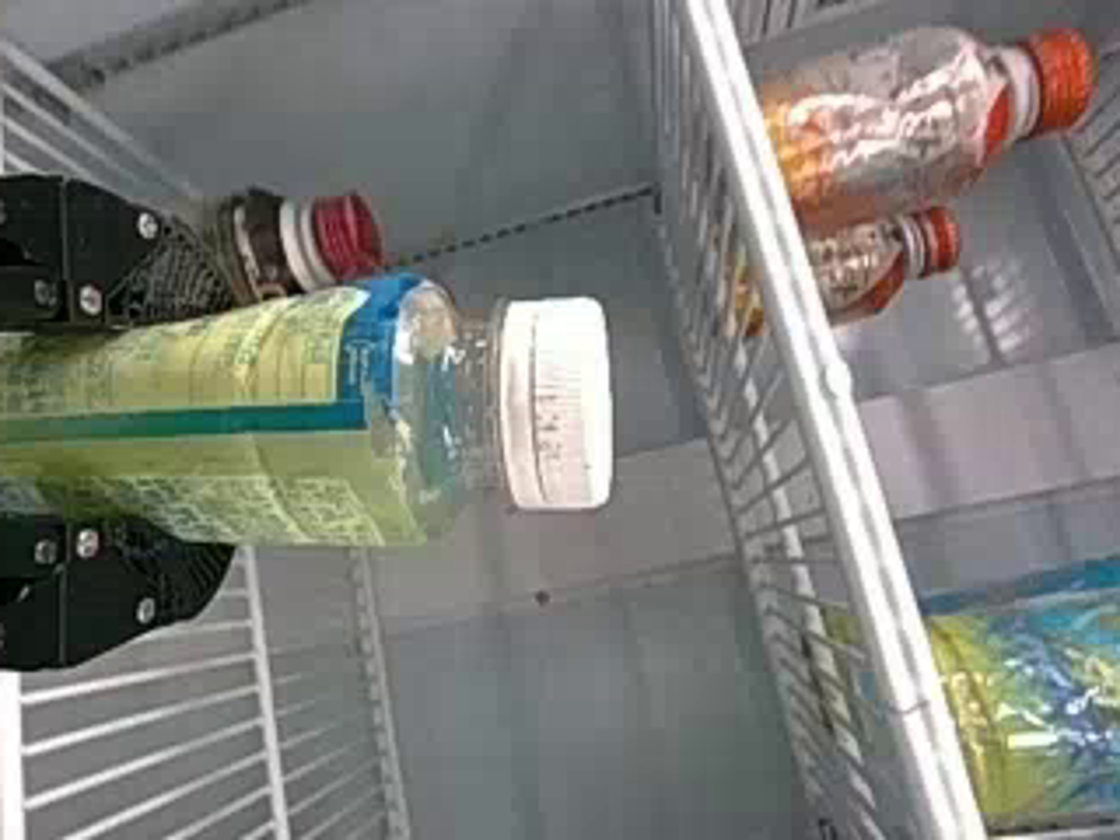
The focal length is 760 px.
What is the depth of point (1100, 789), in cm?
22.5
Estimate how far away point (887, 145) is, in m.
0.277
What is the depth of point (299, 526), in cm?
14.8
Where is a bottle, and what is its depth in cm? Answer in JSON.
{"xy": [295, 421], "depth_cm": 13.5}
